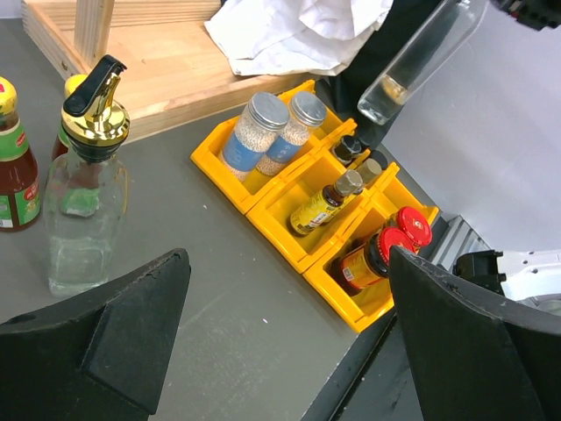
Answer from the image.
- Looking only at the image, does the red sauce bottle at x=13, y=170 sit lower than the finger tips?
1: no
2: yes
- 1
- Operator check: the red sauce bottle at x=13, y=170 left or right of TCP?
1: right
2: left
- 2
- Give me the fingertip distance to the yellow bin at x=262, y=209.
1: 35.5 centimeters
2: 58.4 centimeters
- 1
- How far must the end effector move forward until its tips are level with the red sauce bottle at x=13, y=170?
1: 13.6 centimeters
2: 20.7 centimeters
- 1
